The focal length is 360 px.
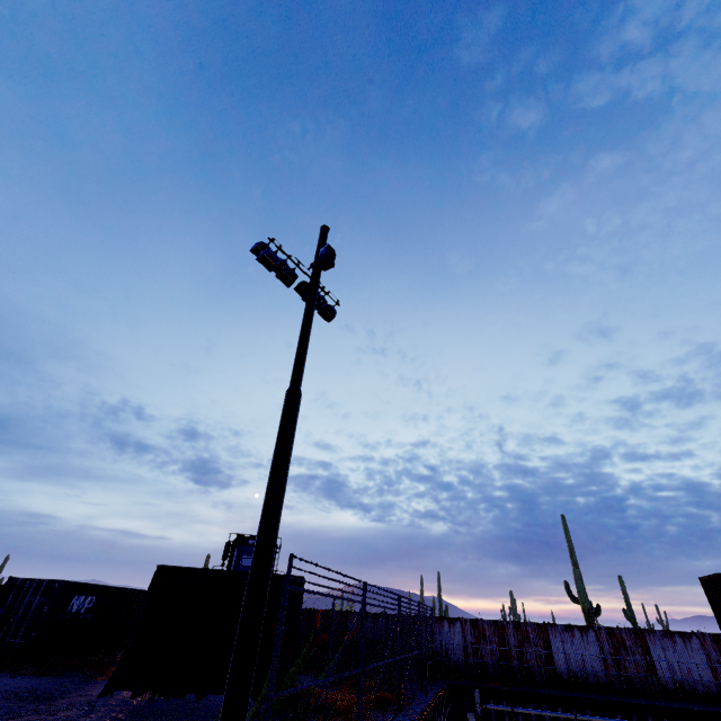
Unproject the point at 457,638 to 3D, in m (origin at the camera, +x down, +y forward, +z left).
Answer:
(13.82, 17.94, -4.85)

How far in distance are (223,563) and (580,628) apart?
16.6 metres

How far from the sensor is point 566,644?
16.7 metres

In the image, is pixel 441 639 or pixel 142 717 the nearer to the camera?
pixel 142 717

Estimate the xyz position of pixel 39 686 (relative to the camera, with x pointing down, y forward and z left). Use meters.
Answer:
(9.00, 9.95, 8.85)

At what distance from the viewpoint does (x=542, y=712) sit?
3.82 meters

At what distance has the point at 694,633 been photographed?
1581 cm

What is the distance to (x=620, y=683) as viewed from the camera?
15578 mm

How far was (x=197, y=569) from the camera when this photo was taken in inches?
344

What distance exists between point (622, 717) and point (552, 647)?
11.3 ft

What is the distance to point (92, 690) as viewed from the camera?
32.7 ft

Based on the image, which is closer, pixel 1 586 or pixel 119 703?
pixel 119 703

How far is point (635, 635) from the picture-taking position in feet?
53.4

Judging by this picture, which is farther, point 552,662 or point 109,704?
point 552,662

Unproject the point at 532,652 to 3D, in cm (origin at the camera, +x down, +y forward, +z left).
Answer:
(1370, 1689, -805)

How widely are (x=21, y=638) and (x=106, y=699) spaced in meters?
7.19

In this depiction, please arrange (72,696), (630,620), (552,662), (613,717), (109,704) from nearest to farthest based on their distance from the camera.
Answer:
(109,704) < (72,696) < (613,717) < (552,662) < (630,620)

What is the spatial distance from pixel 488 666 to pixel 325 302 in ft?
61.4

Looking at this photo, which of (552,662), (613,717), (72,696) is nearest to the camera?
(72,696)

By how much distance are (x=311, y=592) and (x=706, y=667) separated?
20304 millimetres

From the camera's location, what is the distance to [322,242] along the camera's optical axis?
1033 centimetres

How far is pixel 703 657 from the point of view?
15.3 m

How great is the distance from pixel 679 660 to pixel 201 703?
19290 millimetres
